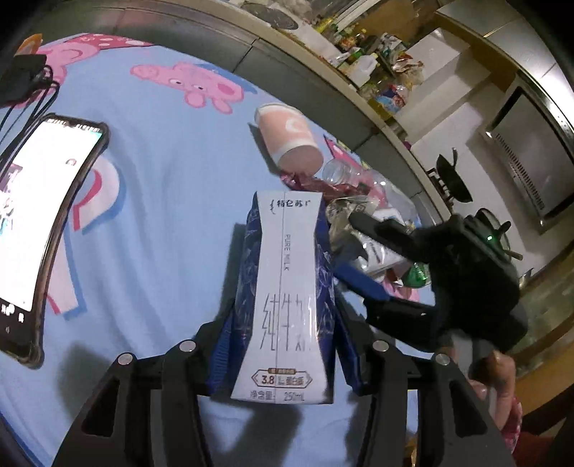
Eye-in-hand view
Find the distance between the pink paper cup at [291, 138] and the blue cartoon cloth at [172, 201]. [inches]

It's about 5.3 in.

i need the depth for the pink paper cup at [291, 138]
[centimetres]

Its depth is about 20.4 cm.

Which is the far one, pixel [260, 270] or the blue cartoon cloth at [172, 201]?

The blue cartoon cloth at [172, 201], by depth.

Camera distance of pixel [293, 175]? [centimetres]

I'd estimate 22.6 cm.

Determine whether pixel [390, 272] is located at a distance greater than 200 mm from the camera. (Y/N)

Y.

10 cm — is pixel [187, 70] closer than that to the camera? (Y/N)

N.

